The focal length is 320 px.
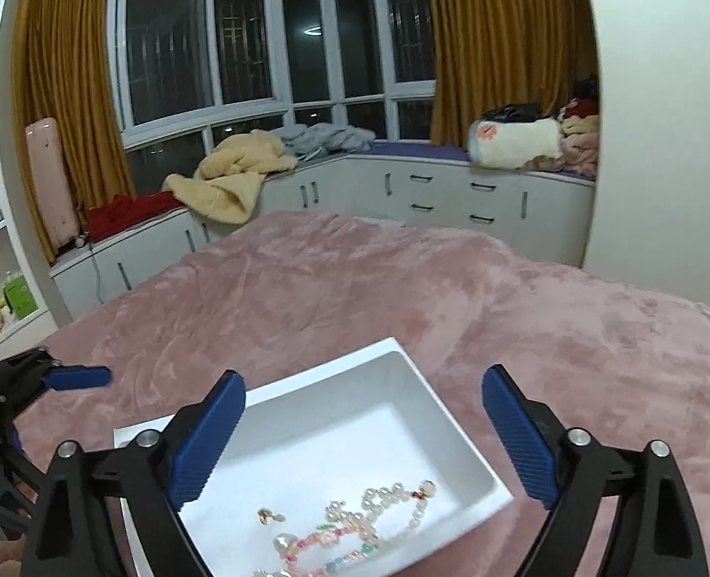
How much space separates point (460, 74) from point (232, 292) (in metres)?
1.795

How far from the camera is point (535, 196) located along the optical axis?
1264mm

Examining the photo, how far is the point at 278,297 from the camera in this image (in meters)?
0.625

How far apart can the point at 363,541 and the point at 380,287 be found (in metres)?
0.374

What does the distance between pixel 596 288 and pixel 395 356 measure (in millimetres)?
506

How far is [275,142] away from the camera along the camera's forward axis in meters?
1.585

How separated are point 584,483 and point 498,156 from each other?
148.9 cm

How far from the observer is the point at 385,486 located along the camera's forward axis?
0.918ft

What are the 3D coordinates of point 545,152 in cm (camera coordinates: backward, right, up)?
(-112.1, 81.5, 58.1)

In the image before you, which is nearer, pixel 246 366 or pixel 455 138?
pixel 246 366

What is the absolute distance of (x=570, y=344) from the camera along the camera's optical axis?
1.314ft

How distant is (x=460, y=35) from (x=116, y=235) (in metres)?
2.083

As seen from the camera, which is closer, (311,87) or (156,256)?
(156,256)

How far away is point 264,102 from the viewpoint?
196.5 centimetres

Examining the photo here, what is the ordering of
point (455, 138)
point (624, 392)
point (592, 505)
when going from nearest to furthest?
point (592, 505), point (624, 392), point (455, 138)

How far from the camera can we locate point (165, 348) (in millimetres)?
533

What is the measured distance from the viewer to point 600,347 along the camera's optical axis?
1.267 feet

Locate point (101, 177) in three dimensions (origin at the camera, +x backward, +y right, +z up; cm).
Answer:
(-115.7, -126.0, 53.8)

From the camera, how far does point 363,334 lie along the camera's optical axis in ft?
1.404

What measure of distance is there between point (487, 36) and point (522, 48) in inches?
9.03

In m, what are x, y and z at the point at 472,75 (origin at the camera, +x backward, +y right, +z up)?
(-1.506, 0.683, 1.252)

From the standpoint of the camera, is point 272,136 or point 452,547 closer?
point 452,547

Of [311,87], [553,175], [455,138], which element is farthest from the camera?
[311,87]
